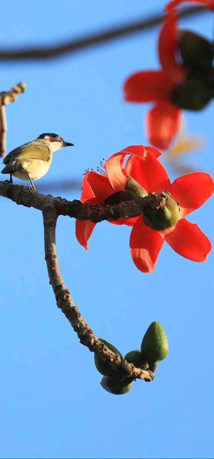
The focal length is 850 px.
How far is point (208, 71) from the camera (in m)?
0.87
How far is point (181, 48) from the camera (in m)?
0.85
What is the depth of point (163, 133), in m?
0.86
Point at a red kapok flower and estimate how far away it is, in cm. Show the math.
Position in the image: (159, 87)
Edge pixels: (155, 145), (170, 12)
Size in pixels = sqrt((170 - 155)**2 + (145 - 12)**2) = 134 px
Actual size ~ 13.5 cm
Distance from the camera = focal length * actual size / size in pixels = 850 * 13.5 / 134 = 85.6 cm
